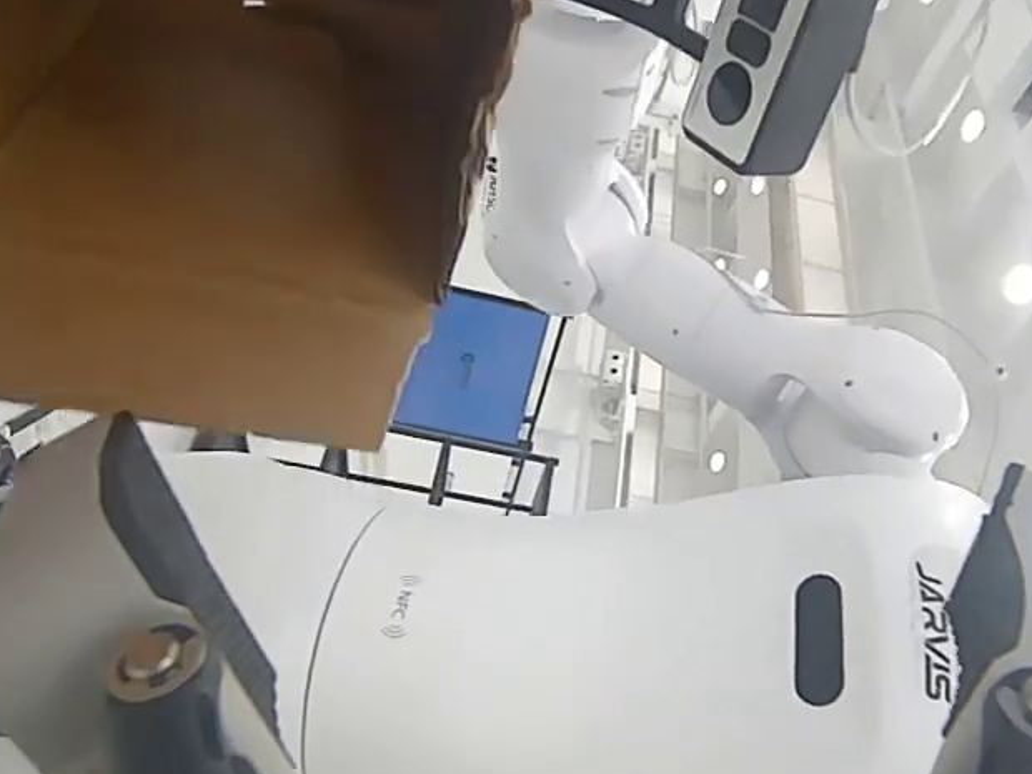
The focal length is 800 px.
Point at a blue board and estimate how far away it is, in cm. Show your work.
Pixel: (471, 383)
Opposite edges: (456, 436), (490, 295)
Size in the image = sqrt((490 - 456)**2 + (436 - 295)**2) = 145 px
True size ~ 81.5 cm
Distance = focal length * true size / size in the image = 800 * 81.5 / 145 = 449.7 cm
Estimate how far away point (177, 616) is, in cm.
7.9
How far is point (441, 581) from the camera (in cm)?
45.0
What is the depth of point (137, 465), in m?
0.093
